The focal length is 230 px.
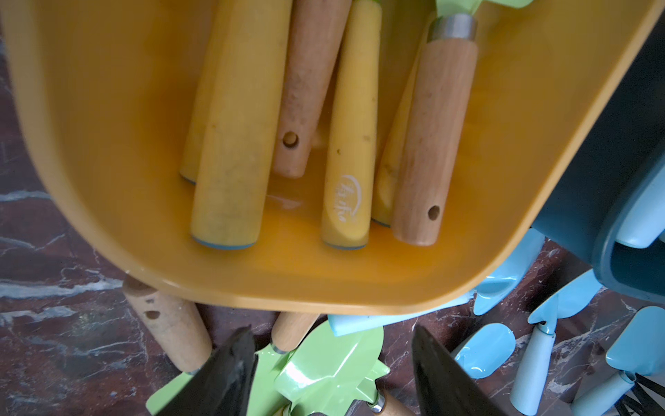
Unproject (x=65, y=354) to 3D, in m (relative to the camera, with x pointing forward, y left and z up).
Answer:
(0.151, 0.173, -0.089)

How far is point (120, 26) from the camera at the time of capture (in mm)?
66

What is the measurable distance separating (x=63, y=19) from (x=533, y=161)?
15.5cm

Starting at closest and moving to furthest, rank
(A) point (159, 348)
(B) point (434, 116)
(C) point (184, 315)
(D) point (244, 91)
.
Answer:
(D) point (244, 91) < (B) point (434, 116) < (C) point (184, 315) < (A) point (159, 348)

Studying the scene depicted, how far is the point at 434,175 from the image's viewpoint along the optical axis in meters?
0.101

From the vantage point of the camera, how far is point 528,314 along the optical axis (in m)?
0.250

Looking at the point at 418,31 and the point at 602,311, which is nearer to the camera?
the point at 418,31

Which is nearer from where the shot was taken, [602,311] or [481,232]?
[481,232]

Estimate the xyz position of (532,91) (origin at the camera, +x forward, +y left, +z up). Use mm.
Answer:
(104, -90, 48)

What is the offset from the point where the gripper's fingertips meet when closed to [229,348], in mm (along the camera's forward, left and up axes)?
(-15, 35, 5)

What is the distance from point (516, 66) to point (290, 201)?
12.9cm

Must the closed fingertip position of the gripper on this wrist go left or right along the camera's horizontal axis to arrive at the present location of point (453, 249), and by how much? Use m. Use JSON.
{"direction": "right", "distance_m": 0.061}

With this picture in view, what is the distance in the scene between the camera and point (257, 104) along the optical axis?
8.0 cm

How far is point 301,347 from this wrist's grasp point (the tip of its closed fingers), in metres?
0.113

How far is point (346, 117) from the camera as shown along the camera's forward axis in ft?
0.335

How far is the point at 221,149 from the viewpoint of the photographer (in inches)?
3.08

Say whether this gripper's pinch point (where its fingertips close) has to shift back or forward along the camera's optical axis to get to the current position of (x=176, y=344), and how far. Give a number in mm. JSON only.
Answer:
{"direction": "forward", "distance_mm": 37}

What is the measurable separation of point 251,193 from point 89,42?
0.175 ft

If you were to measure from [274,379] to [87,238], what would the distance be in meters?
0.186

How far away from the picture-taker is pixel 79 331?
0.147m

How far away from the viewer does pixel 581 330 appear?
11.37 inches

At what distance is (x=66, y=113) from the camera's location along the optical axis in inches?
2.17

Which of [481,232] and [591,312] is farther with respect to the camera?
[591,312]

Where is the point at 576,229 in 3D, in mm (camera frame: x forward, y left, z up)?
(133, -141, -12)

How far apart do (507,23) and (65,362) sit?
322 mm

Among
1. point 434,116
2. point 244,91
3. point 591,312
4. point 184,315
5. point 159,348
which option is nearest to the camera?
point 244,91

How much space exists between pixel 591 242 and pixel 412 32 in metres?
0.143
